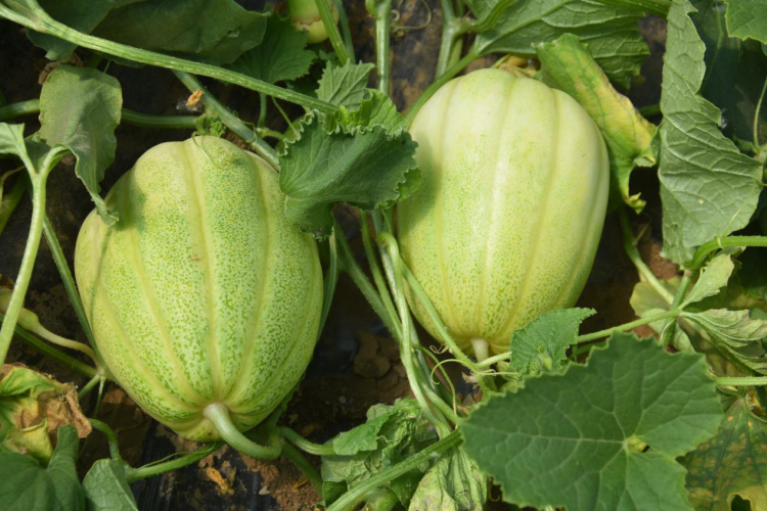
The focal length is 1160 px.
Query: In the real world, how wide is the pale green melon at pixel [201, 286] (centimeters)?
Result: approx. 13.9 cm
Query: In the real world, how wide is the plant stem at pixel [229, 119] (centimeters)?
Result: approx. 0.9 cm
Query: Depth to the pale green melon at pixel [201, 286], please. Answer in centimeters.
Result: approx. 66.4 cm
